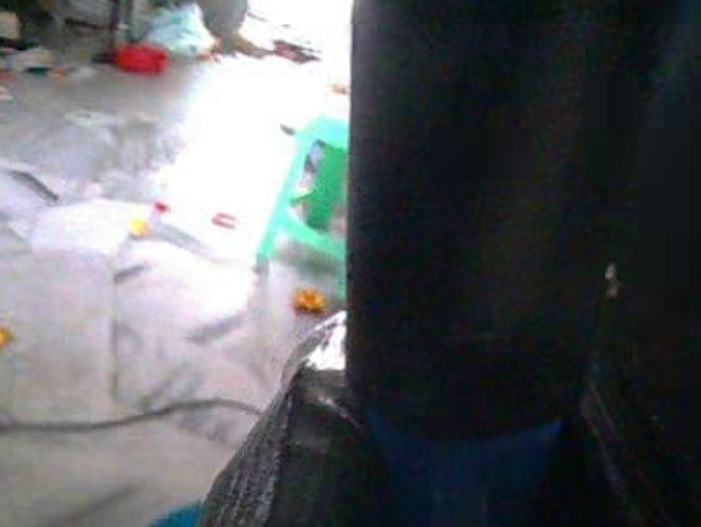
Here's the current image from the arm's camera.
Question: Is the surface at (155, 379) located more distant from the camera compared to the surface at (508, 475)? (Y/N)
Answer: Y

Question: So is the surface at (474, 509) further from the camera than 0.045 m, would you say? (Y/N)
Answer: Y

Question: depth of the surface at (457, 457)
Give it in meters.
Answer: 0.06 m

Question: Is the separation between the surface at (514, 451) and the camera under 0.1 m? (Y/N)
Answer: Y

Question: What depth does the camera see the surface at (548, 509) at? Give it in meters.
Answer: 0.07 m

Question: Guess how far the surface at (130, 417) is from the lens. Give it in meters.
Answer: 1.12 m

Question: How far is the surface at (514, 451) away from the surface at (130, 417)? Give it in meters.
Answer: 1.15 m

